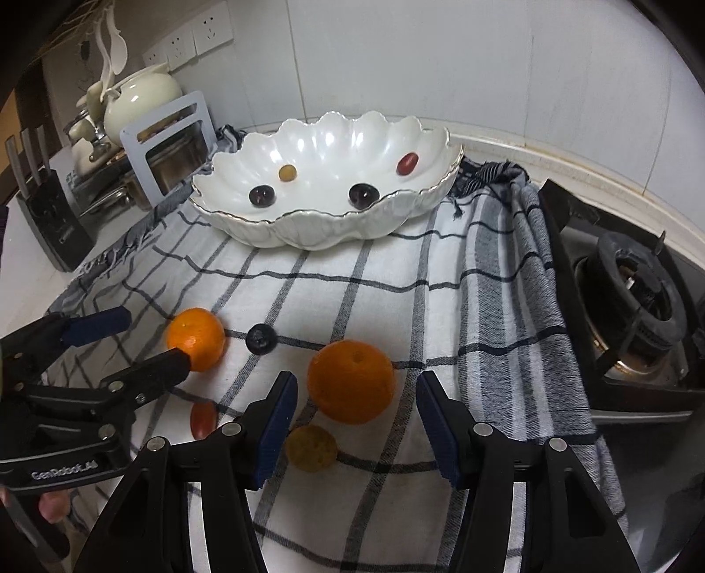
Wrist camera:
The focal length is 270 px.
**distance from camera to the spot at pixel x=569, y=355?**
It's 4.4 inches away.

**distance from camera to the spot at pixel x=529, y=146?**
It's 11.3 inches away.

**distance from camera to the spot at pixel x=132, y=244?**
It's 11.7 inches away.

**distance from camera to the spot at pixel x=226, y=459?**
It's 2.4 inches away.

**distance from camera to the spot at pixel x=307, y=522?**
It's 4.3 inches away.

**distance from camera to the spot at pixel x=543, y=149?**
It's 11.1 inches away.

